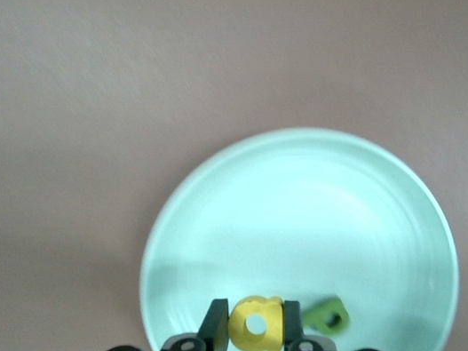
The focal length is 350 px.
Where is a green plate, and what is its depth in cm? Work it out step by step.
Position in the image: (305, 215)
Endpoints: (152, 231), (456, 261)
Apparent size = √((456 − 152)² + (261 − 231)²) = 305 px
True size ≈ 19.1 cm
Depth = focal length × true size / apparent size = 350 × 19.1 / 305 = 21.9 cm
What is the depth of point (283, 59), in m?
0.223
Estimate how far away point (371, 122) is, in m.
0.233
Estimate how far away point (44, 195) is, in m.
0.217
